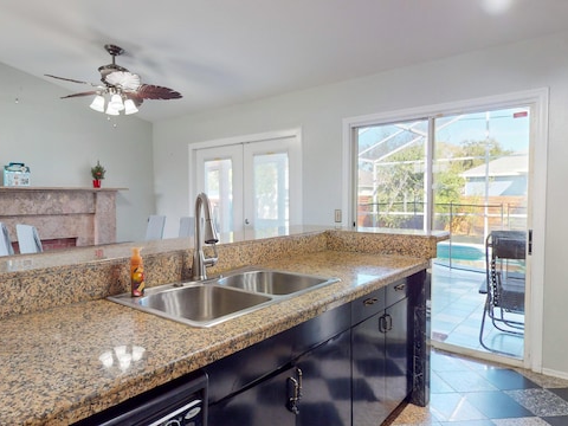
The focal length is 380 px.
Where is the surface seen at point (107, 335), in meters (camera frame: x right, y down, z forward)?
(-0.46, 0.32, 0.96)

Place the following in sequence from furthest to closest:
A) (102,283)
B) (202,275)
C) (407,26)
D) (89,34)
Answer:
(89,34) > (407,26) > (202,275) > (102,283)

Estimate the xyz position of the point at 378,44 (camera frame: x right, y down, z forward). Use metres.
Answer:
(0.70, -1.26, 2.90)

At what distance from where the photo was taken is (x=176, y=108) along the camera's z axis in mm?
4774

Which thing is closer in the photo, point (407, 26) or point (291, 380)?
point (291, 380)

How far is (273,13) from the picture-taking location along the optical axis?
260 centimetres

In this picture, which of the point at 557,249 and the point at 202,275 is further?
the point at 557,249

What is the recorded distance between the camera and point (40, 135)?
4470mm

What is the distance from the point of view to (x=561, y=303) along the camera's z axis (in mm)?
2718

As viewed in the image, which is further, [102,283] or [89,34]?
[89,34]

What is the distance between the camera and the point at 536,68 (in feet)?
8.88

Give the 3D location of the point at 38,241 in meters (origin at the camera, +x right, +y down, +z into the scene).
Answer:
(-1.98, 0.23, 2.97)

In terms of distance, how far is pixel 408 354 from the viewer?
215cm

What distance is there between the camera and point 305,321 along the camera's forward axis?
127cm

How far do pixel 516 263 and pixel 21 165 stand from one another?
4.97 m

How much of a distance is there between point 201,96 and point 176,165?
1272 millimetres

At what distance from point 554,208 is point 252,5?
245cm

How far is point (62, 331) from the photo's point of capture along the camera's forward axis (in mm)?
974

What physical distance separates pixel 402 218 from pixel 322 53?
61.2 inches

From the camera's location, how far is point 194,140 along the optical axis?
4923 millimetres

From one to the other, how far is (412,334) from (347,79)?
2353 millimetres

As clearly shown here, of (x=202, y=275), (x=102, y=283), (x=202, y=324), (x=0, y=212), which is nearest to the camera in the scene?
(x=202, y=324)

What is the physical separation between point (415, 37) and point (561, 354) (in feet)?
7.89
